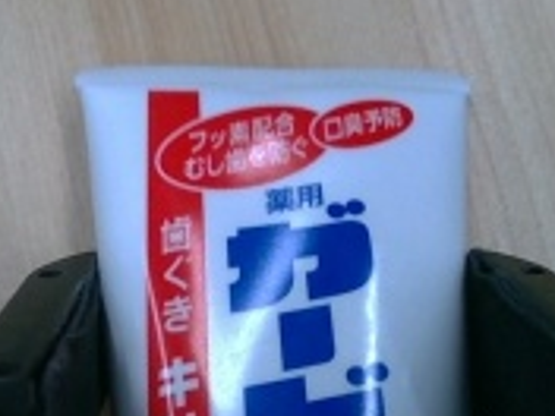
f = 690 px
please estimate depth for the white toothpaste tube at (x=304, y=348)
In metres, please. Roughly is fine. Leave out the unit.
0.09
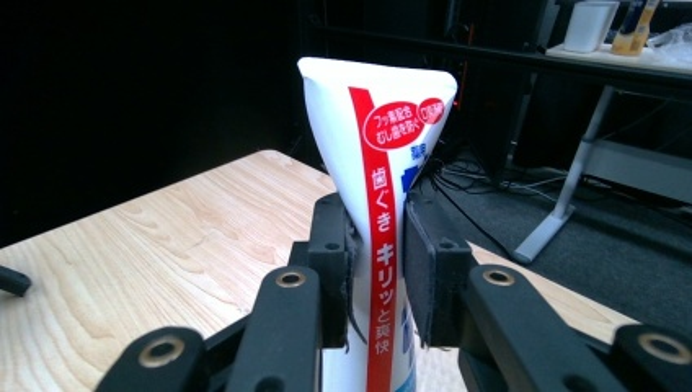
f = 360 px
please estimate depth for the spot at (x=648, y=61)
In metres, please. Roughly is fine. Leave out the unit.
0.80
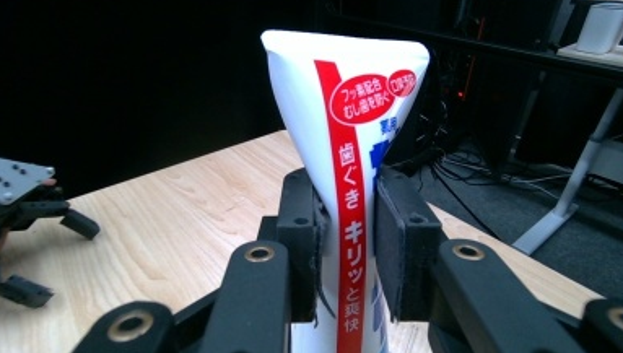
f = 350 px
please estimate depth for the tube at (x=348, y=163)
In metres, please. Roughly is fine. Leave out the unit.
0.09
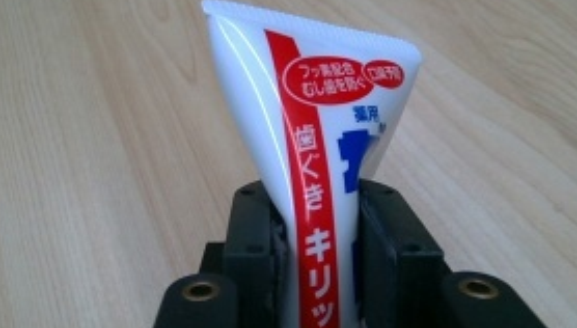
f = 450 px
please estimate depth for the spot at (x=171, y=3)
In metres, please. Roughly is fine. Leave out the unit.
0.25
